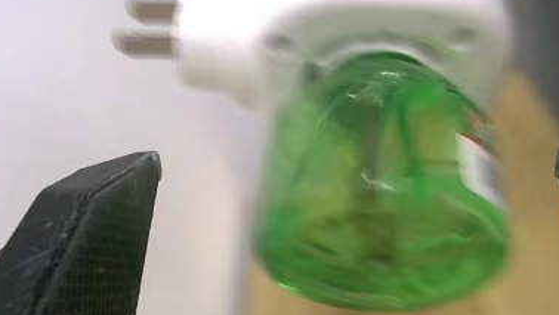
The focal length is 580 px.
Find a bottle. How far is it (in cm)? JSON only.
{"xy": [379, 185], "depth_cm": 9.4}
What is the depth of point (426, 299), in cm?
10.2
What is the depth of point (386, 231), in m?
0.094
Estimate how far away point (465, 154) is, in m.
0.096
